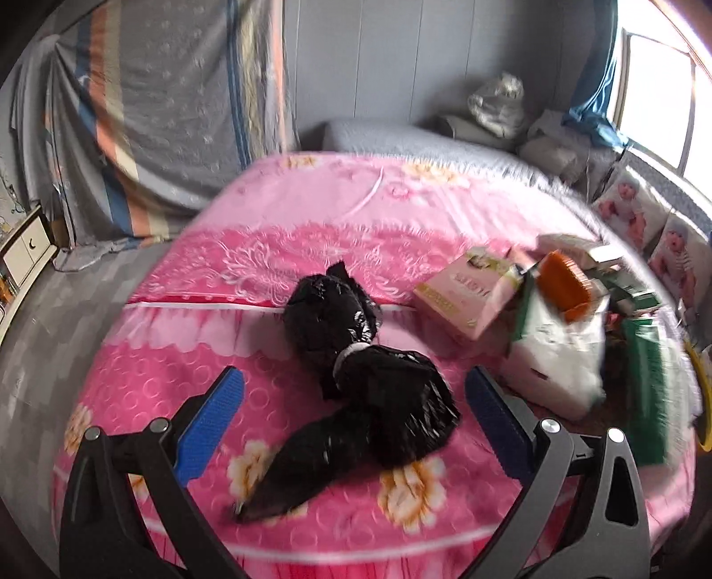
Prompt: quick q: point <264, 403> farther from cam than point <299, 226>? (Y/N)
Response: N

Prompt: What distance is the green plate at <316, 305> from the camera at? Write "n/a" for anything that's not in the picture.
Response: n/a

Prompt: At which pixel can you see a pink box, and how far away, in mm? Write "n/a" for anything that's not in the picture.
Response: <463, 294>, 216 millimetres

Prompt: What's the depth of the long crumpled black plastic bag at <329, 320> in this frame? Write "n/a" for anything that's not in the picture.
Response: 171 millimetres

